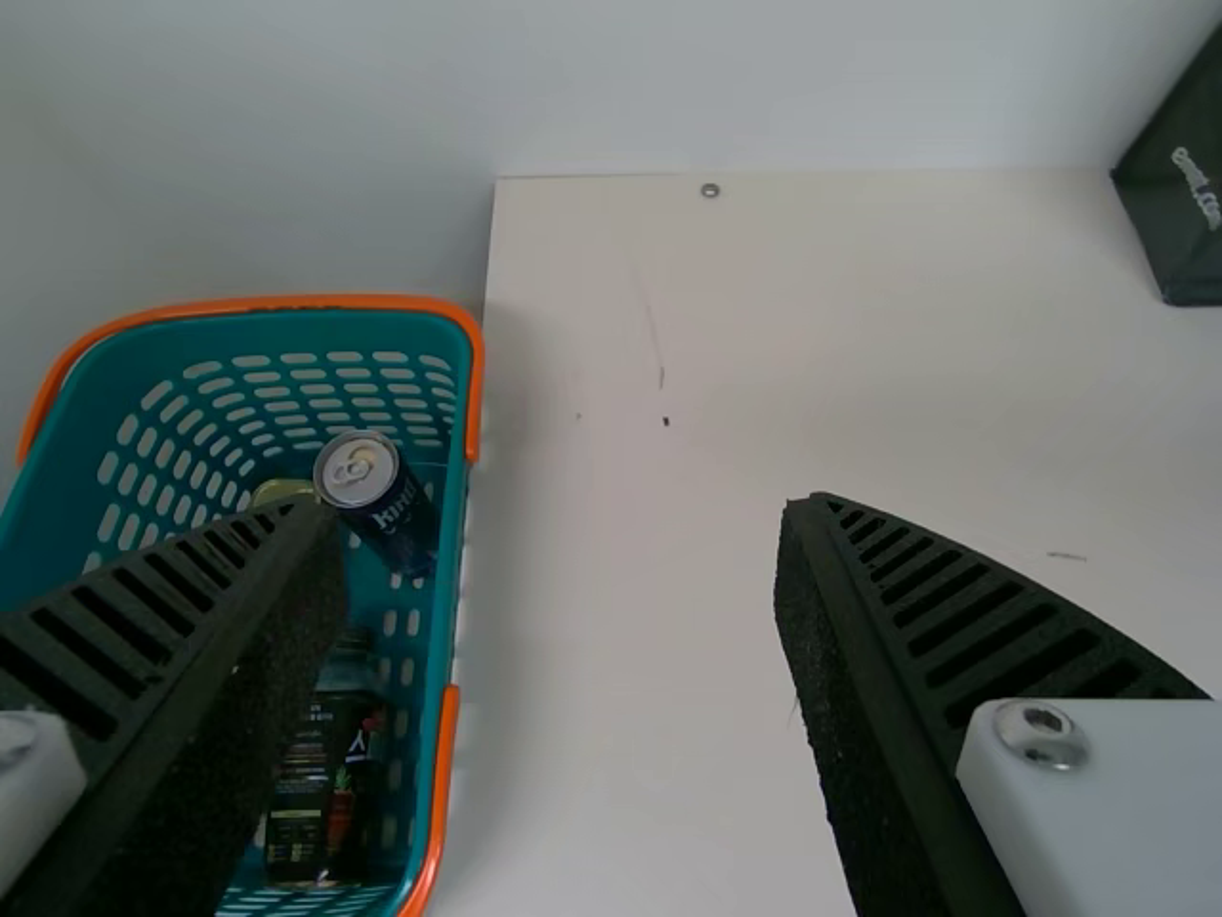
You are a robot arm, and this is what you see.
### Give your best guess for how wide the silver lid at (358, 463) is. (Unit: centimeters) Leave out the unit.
5.4

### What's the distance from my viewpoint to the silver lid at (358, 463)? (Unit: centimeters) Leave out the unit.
47.4

